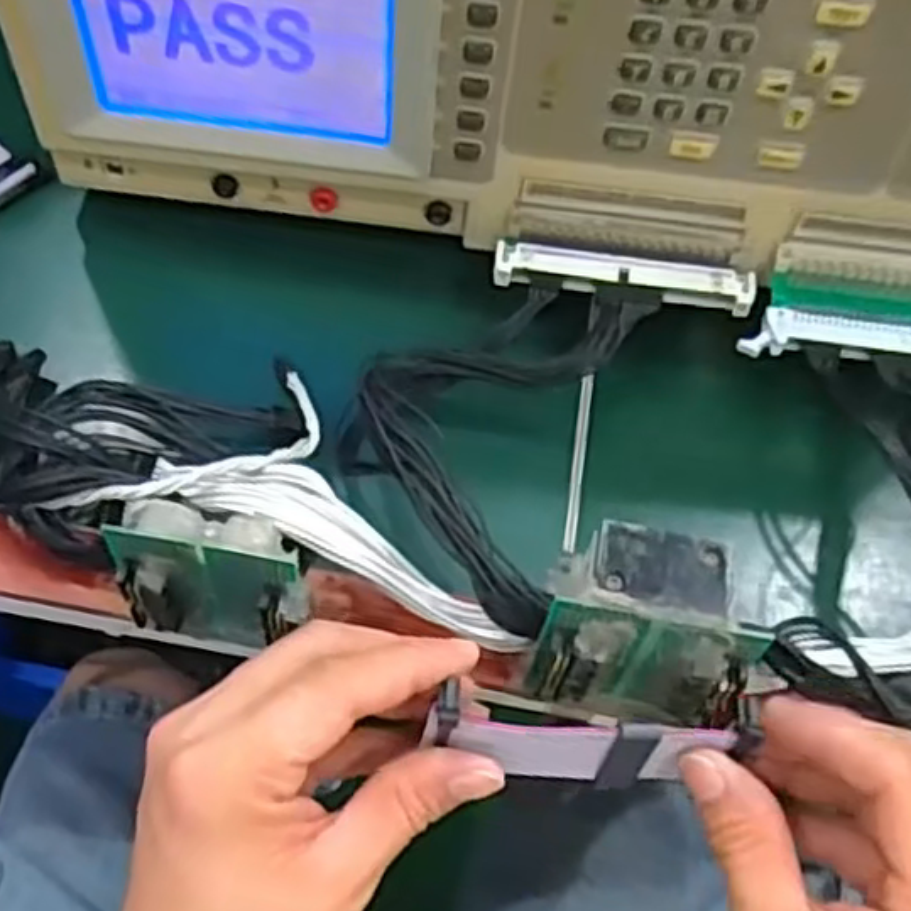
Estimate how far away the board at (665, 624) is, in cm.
34.5
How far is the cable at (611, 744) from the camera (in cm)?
32.1
